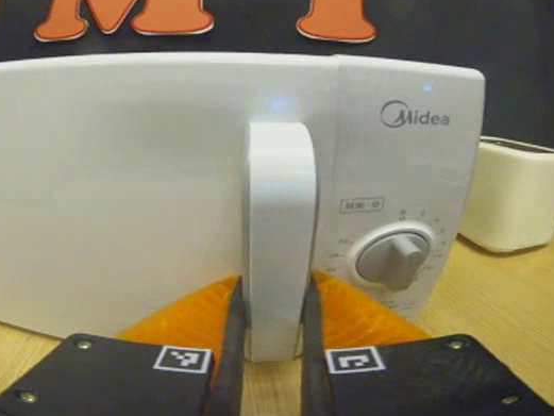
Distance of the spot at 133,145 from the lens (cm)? ~11 centimetres
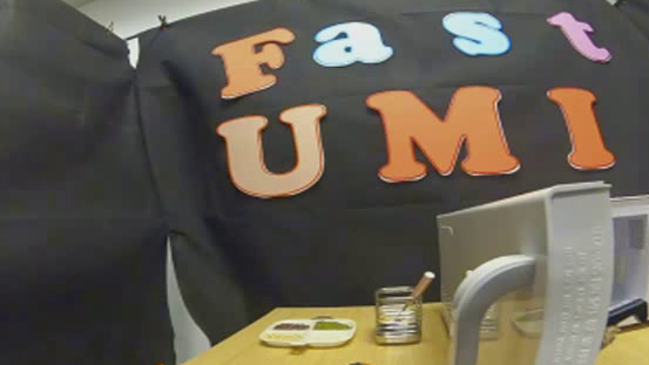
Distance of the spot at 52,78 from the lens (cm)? ~85 centimetres
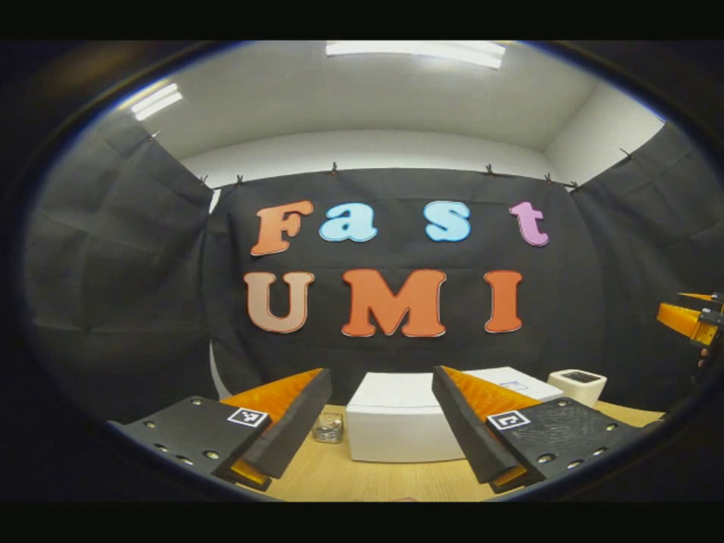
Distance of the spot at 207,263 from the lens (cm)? ~107 centimetres
